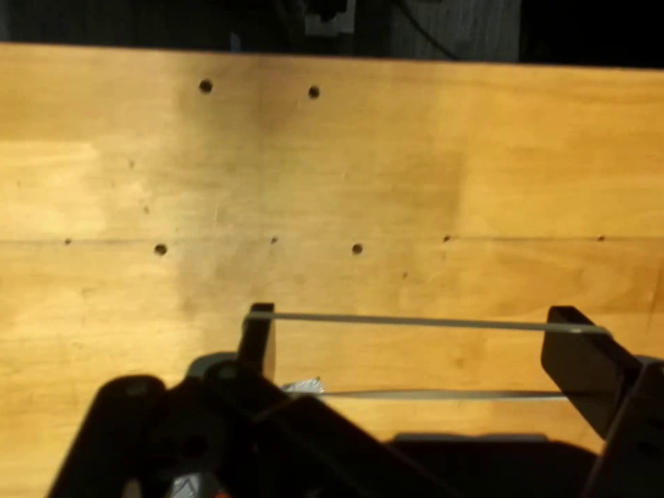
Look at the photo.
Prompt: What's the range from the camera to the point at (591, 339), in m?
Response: 0.138m.

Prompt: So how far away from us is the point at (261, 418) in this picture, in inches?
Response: 3.6in.

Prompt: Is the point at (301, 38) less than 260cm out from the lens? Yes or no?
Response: Yes.

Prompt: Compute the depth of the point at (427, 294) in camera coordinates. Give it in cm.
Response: 45.4cm.

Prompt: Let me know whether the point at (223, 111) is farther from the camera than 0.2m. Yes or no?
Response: Yes.

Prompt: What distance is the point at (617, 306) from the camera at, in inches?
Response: 19.1in.

